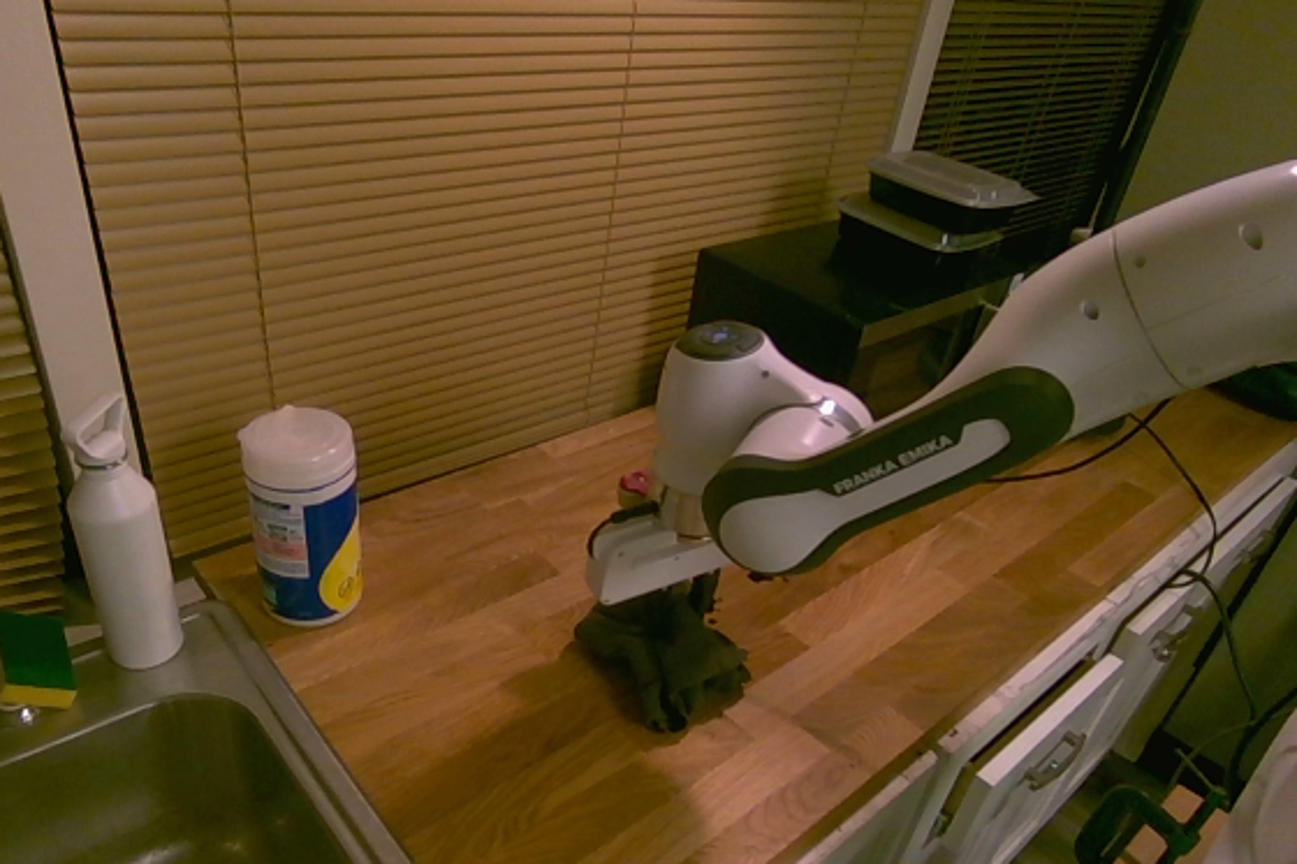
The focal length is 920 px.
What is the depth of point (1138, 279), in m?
0.52
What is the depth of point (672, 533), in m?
0.83
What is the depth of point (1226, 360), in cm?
52.2
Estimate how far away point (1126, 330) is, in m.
0.53
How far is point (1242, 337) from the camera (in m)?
0.51
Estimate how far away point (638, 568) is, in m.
0.84
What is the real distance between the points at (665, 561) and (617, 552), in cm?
6.0
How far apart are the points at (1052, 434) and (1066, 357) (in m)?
0.05
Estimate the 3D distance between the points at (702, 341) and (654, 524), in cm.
17.8
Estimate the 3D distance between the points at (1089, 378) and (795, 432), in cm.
19.8
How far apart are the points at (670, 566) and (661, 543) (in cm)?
3.6
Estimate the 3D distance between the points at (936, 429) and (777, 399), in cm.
16.2
